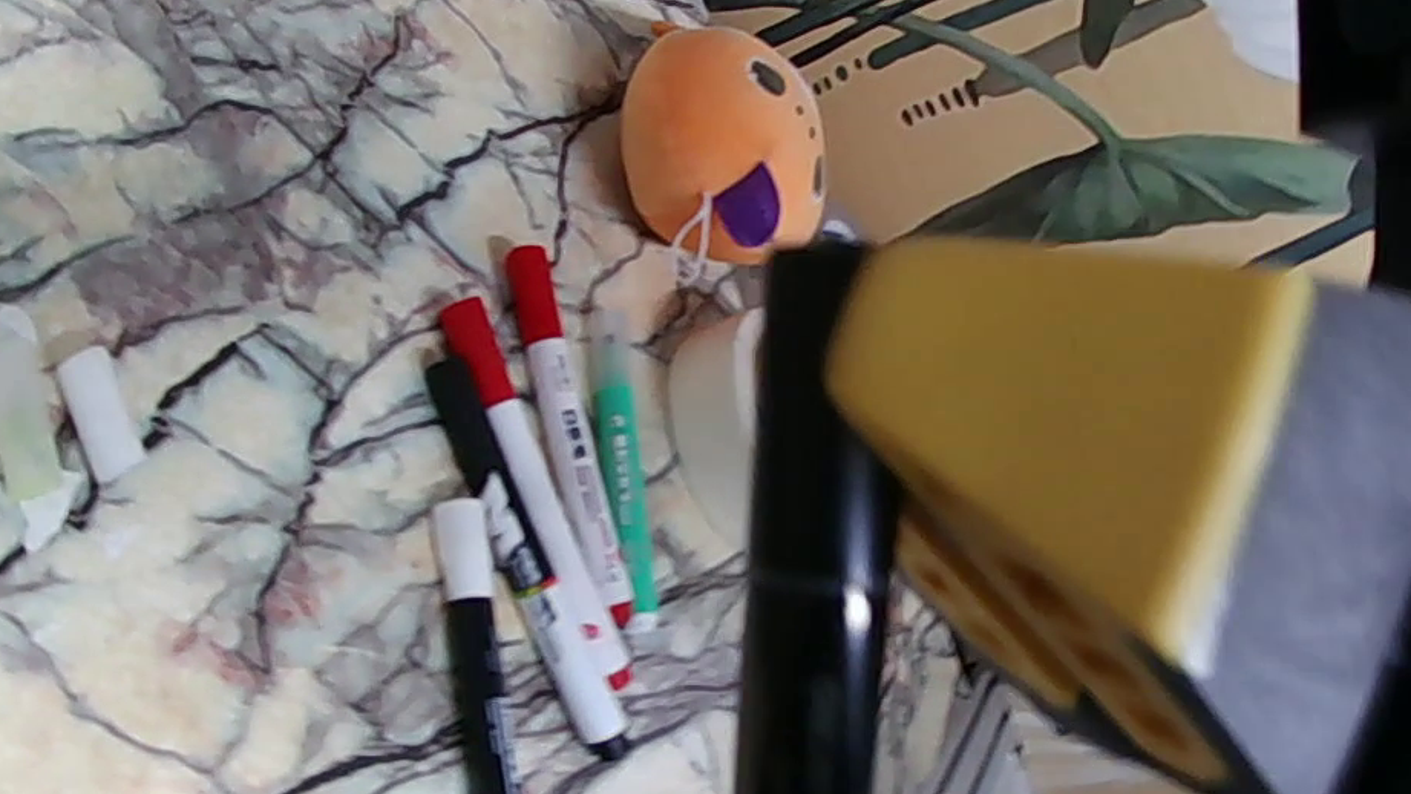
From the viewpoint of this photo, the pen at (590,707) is 328 millimeters away.
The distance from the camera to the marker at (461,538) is 300 millimeters.
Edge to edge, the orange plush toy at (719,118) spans 91 millimeters.
